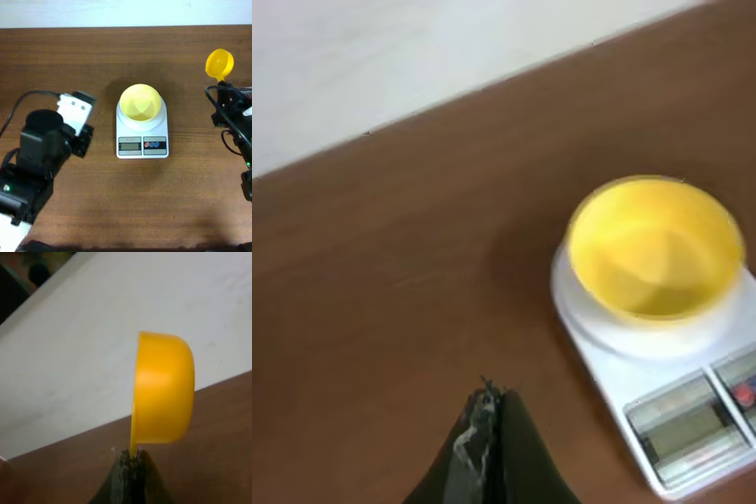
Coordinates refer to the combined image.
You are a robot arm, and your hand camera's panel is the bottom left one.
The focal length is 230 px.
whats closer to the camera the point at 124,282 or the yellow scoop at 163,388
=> the yellow scoop at 163,388
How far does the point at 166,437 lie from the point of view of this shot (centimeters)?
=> 10.0 centimeters
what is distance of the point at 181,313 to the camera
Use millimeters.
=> 448 millimeters
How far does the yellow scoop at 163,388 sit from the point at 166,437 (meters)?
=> 0.023 meters
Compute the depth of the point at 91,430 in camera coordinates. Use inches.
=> 28.6 inches
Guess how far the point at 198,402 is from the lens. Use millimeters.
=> 512 millimeters
